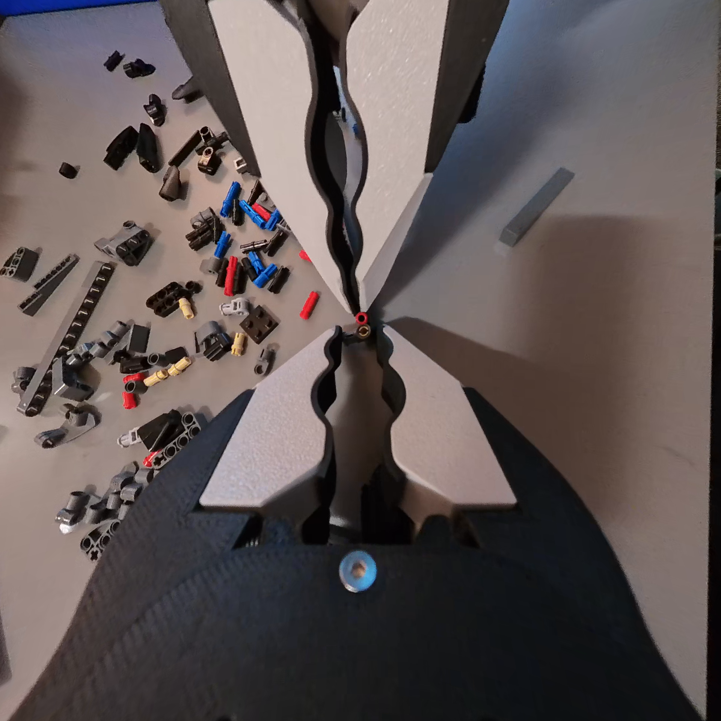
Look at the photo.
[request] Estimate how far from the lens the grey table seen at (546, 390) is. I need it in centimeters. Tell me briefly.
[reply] It's about 13.3cm away.
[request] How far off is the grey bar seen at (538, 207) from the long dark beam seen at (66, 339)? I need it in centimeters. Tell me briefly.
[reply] It comes to 27.7cm.
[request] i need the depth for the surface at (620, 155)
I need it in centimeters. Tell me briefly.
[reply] That's 14.9cm.
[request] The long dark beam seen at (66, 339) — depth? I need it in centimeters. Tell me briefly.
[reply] I'd say 18.6cm.
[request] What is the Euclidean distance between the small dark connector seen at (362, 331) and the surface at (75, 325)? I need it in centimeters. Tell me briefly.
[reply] Around 18.3cm, point to point.
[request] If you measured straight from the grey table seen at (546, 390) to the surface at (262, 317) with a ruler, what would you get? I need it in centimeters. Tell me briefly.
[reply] Around 14.4cm, point to point.
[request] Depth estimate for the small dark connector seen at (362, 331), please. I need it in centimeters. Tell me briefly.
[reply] Roughly 14.7cm from the viewpoint.
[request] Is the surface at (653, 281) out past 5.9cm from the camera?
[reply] yes
